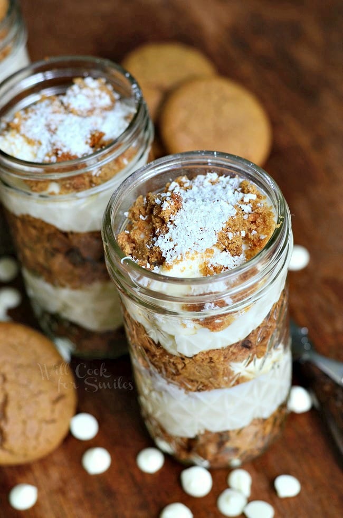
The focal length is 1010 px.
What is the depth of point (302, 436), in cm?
44.7
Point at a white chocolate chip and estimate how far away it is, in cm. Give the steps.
Location: (176, 511)
Endpoints: (162, 511), (191, 511)
Span in pixels = 191 - 162 = 29 px
Physical span ≈ 1.2 cm
Depth = focal length * physical span / span in pixels = 1010 * 1.2 / 29 = 41.8 cm
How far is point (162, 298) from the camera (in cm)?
35.5
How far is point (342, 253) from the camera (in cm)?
50.2
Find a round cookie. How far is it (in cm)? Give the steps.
Location: (216, 119)
Endpoints: (163, 109), (270, 132)
Span in pixels = sqrt((270 - 163)^2 + (132 - 109)^2) = 109 px
Physical span ≈ 5.9 cm
Depth = focal length * physical span / span in pixels = 1010 * 5.9 / 109 = 54.7 cm
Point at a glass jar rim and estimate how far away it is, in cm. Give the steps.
Location: (212, 279)
Endpoints: (103, 225), (288, 217)
Span in pixels = sqrt((288 - 103)^2 + (225 - 217)^2) = 185 px
Physical span ≈ 6.8 cm
Depth = focal length * physical span / span in pixels = 1010 * 6.8 / 185 = 37.1 cm
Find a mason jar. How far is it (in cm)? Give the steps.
Location: (206, 327)
Endpoints: (182, 153), (222, 466)
Span in pixels = sqrt((222 - 182)^2 + (466 - 153)^2) = 316 px
Physical span ≈ 12.0 cm
Depth = focal length * physical span / span in pixels = 1010 * 12.0 / 316 = 38.4 cm
